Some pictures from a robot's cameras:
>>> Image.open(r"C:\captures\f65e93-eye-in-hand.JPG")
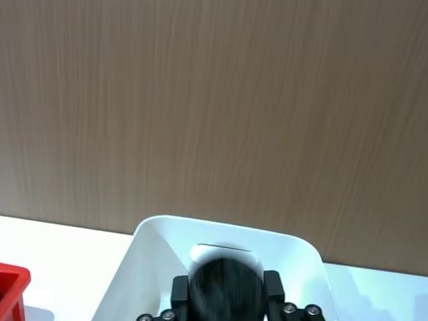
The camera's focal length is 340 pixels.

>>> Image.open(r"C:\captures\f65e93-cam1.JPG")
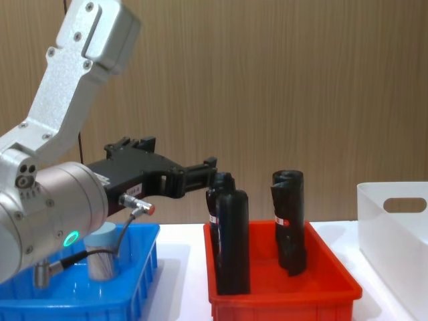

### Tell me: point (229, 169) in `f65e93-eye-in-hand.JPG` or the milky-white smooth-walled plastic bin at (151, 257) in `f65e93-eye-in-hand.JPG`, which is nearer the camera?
the milky-white smooth-walled plastic bin at (151, 257) in `f65e93-eye-in-hand.JPG`

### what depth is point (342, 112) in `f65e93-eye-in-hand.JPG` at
0.434 metres

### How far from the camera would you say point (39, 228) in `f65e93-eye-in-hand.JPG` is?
0.507 metres

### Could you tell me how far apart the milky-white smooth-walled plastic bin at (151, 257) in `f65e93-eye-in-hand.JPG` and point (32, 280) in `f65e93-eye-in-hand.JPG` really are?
0.164 metres

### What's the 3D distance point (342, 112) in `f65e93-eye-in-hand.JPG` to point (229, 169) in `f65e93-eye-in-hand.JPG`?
0.164 metres

